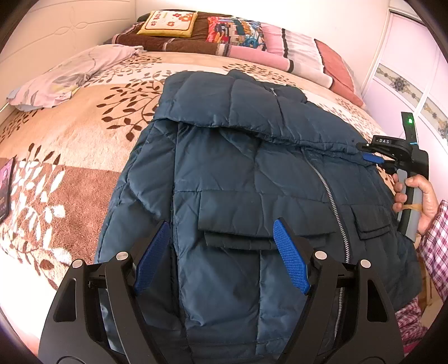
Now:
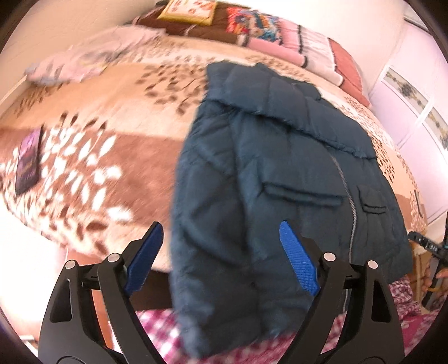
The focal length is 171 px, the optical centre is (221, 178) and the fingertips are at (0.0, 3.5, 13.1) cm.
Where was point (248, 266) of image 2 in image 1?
[180, 330]
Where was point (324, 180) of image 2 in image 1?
[301, 207]
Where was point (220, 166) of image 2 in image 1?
[149, 206]
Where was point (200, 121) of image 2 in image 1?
[141, 148]
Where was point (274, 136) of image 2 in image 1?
[232, 156]
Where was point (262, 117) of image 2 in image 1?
[220, 130]
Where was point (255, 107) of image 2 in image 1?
[211, 118]
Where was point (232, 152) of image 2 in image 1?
[169, 185]
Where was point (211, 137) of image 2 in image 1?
[145, 168]
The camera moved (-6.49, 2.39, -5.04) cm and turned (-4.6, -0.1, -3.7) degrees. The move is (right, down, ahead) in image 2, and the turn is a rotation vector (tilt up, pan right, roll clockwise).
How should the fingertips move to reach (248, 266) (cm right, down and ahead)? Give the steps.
In image 1: (180, 330)
Lens distortion: too large to triangulate
Depth: about 15.2 cm
Right of the camera: about 2.7 cm
Down from the camera: about 8.7 cm
Offset = (right, down, depth) - fingertips = (2.7, 8.7, 15.2) - (0.0, 3.5, 13.1) = (2.7, 5.2, 2.1) cm
Between the fingers? no
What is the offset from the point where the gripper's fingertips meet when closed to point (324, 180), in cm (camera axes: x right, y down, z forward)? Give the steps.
In image 1: (301, 207)
Lens distortion: too large to triangulate
Depth: about 20.8 cm
Right of the camera: about 14.5 cm
Down from the camera: about 0.3 cm
Offset = (right, down, depth) - fingertips = (14.5, 0.3, 20.8) - (0.0, 3.5, 13.1) = (14.5, -3.2, 7.7) cm
Between the fingers? no
